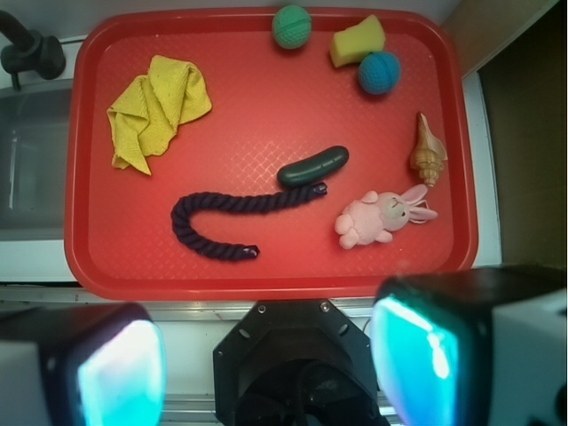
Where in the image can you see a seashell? 429,152
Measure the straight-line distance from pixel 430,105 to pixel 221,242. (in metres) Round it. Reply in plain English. roughly 0.28 metres
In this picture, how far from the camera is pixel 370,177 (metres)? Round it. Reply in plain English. Its depth is about 0.31 metres.
